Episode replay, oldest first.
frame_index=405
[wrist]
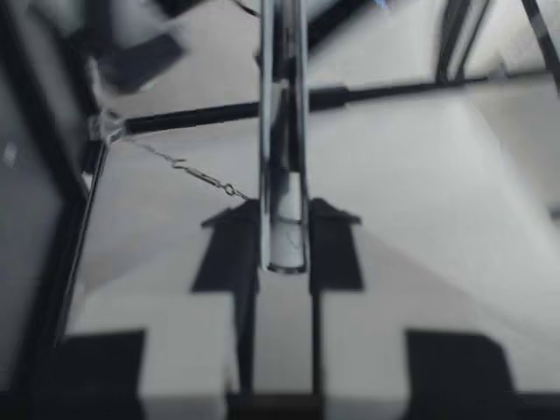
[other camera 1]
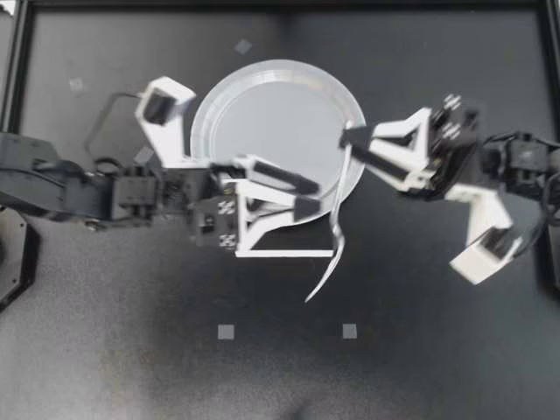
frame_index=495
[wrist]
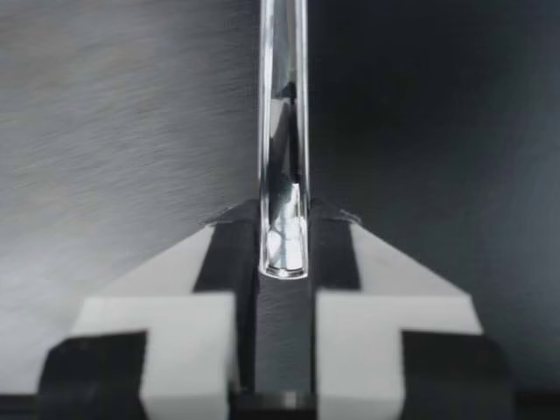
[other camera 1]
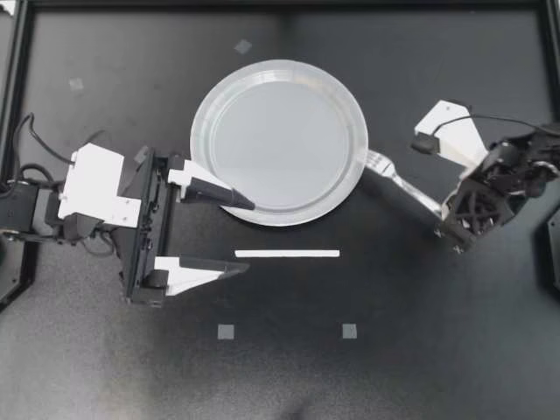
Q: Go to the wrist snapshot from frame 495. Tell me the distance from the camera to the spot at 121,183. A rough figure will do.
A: around 20 cm
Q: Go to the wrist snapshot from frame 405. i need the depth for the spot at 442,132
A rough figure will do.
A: around 84 cm
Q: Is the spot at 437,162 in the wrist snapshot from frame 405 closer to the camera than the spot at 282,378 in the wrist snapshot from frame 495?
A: no
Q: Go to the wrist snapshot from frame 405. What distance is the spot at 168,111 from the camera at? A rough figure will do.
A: around 93 cm
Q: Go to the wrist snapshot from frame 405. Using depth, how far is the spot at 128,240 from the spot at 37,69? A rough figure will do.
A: around 24 cm
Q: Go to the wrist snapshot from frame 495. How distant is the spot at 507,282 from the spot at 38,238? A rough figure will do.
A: around 18 cm
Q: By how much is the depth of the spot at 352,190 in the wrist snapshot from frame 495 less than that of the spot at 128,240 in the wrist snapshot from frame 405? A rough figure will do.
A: 56 cm
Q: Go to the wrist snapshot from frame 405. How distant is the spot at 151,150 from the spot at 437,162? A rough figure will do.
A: around 44 cm
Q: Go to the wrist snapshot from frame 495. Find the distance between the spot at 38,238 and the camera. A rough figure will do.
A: around 22 cm
